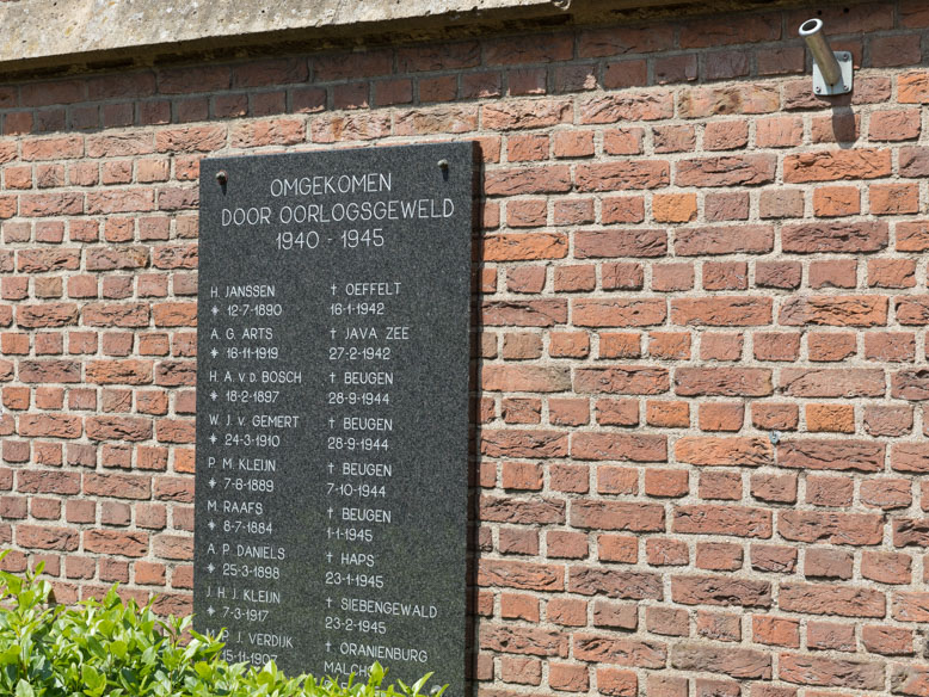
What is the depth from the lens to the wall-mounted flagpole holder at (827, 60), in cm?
291.4
